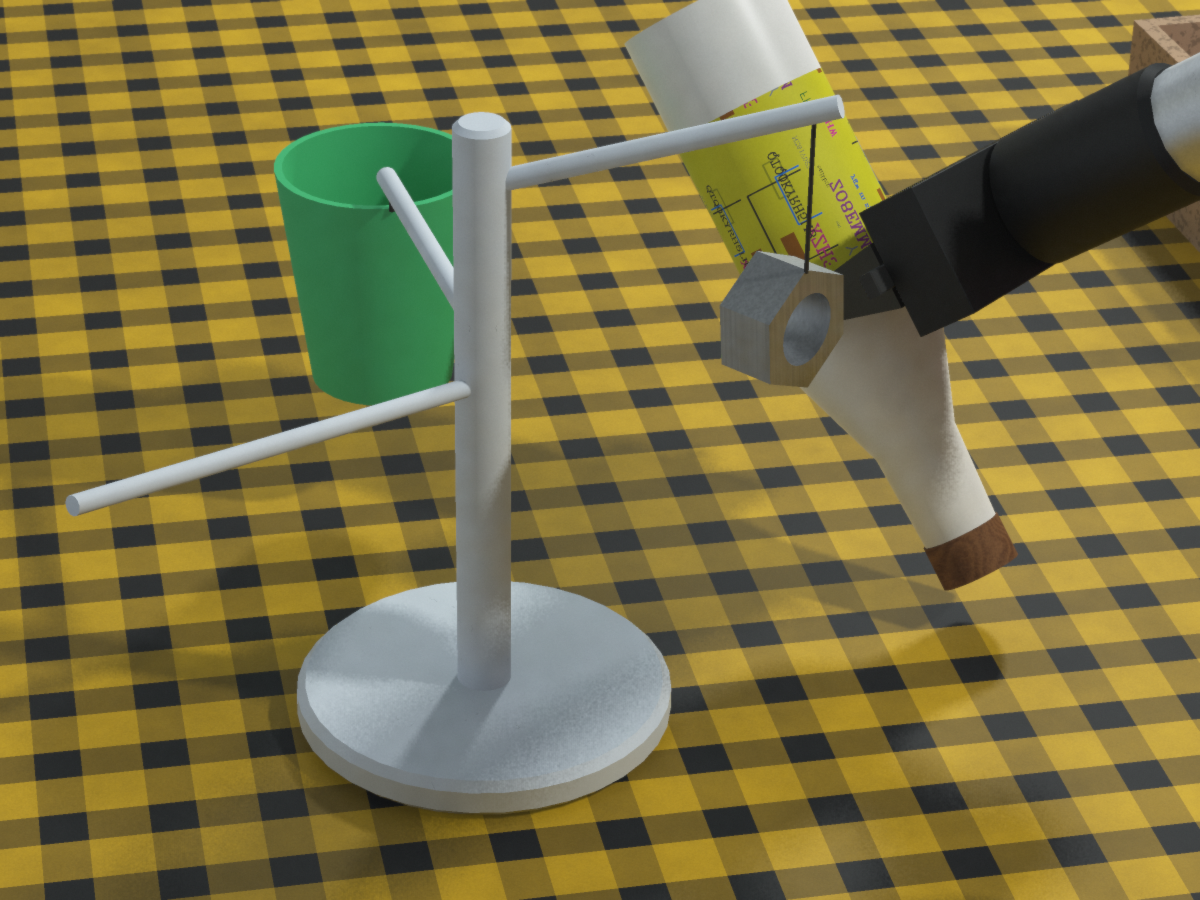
**Which is nearer to us in this shot, the cup at column 369, row 258 or the nut at column 781, row 319?**
the nut

**I'm wondering how far the bottle at column 769, row 214 is from the nut at column 781, row 319. Measure in meters.**
approx. 0.130 metres

**Taking depth into account, what's the distance between the cup at column 369, row 258 and pixel column 577, row 791? Measure in meters.**
approx. 0.220 metres

